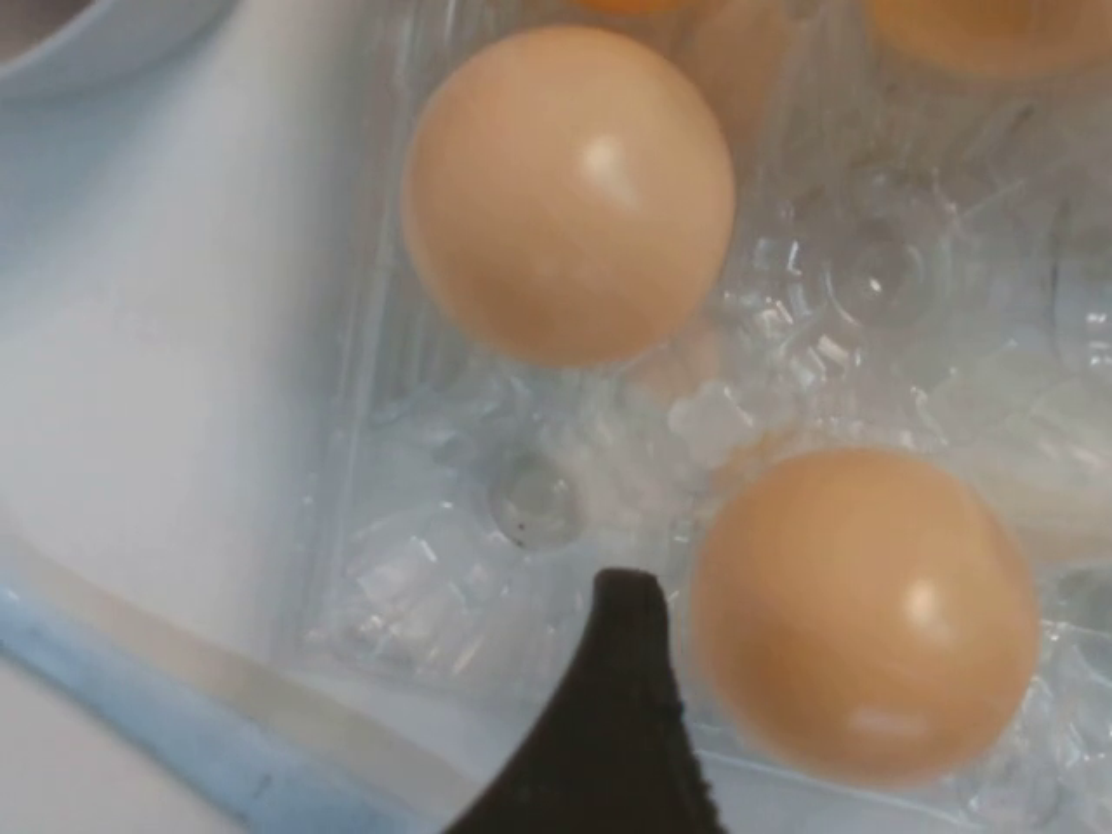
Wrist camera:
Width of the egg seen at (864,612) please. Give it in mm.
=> 45
